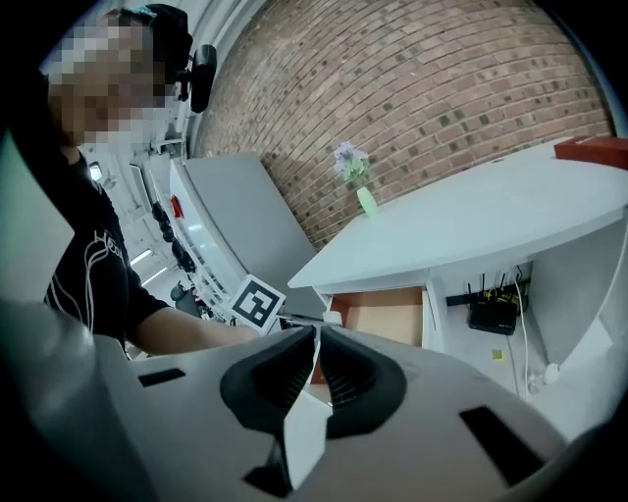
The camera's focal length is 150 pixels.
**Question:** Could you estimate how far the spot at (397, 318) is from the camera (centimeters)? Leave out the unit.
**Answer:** 39.1

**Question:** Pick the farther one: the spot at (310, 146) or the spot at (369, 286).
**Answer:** spot at (310, 146)

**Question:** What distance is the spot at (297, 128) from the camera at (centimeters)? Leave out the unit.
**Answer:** 77.0

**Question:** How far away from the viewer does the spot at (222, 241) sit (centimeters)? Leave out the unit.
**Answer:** 65.8

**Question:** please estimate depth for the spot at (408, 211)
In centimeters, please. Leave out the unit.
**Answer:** 43.5

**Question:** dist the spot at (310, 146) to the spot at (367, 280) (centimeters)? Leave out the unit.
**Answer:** 86.1

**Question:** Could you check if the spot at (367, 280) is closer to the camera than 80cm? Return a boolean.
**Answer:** True

